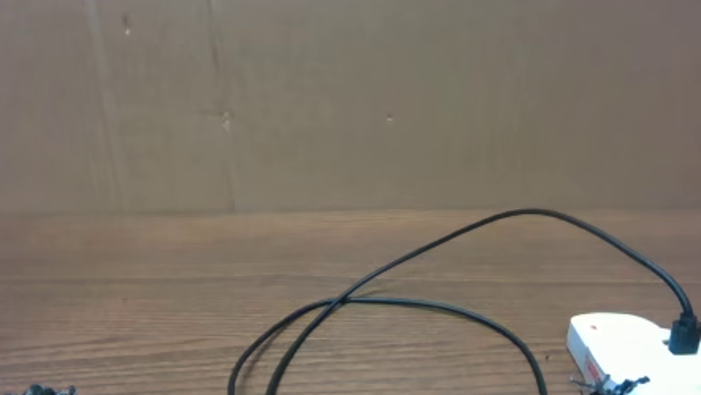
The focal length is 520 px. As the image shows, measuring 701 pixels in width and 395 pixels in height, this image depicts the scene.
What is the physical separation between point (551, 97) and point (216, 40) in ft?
1.22

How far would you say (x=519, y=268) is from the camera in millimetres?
489

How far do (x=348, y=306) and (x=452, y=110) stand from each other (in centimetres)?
26.7

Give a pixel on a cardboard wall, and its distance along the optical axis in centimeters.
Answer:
(337,72), 57.8 centimeters

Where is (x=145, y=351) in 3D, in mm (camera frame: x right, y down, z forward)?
(-162, 121, 393)

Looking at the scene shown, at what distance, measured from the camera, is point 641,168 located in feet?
1.97

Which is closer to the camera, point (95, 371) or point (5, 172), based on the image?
point (95, 371)

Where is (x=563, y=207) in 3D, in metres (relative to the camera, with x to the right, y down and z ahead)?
(0.254, 0.012, 0.622)

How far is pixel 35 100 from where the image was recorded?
606 mm

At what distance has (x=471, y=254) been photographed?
20.41 inches

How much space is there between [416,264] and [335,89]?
0.716ft

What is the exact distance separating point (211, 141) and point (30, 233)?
24.8cm

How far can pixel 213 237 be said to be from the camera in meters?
0.57

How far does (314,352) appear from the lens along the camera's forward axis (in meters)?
0.39

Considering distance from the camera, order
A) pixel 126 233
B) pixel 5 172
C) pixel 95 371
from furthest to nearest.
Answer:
pixel 5 172, pixel 126 233, pixel 95 371

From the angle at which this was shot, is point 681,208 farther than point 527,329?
Yes

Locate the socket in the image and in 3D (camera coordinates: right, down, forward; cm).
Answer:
[638,359], at (16.2, 9.1, 29.0)

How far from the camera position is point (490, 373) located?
0.36 metres

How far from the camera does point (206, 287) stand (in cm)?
47.8
